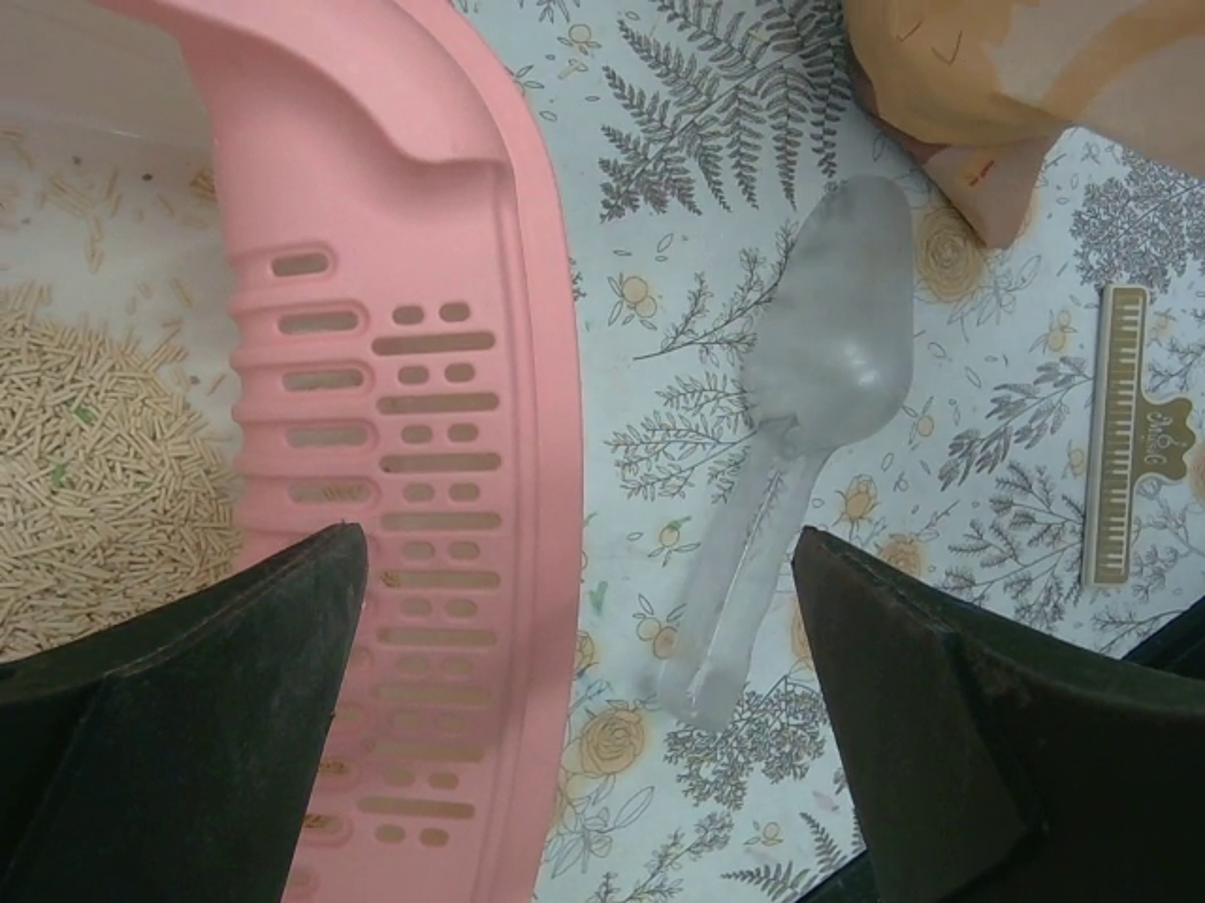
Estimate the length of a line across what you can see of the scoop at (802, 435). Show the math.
True size ≈ 23.8 cm
Opposite edges: (692, 725), (897, 189)
Size in pixels = √((897 - 692)² + (725 - 189)²) = 574 px
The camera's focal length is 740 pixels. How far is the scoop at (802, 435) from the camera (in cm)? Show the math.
Distance from the camera = focal length · true size / size in pixels = 740 · 23.8 / 574 = 30.7 cm
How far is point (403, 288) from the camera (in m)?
0.154
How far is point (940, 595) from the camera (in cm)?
10.9
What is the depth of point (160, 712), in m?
0.081
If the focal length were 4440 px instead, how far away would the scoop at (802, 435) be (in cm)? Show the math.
Distance from the camera = focal length · true size / size in pixels = 4440 · 23.8 / 574 = 184.1 cm
